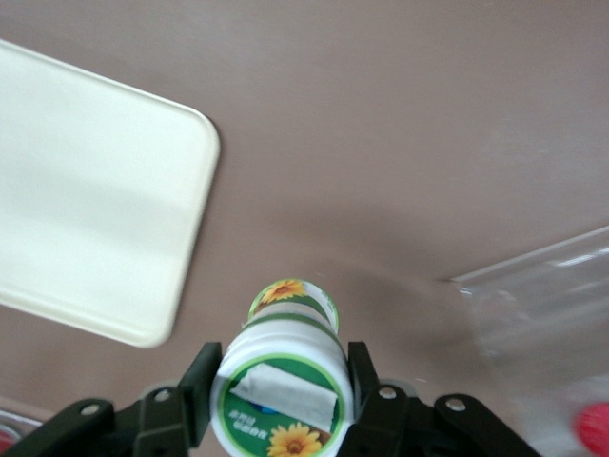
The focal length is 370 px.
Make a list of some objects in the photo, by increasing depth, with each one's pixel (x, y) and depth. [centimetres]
- white plastic tray: [105, 183], 37.5 cm
- clear plastic container: [541, 316], 39.9 cm

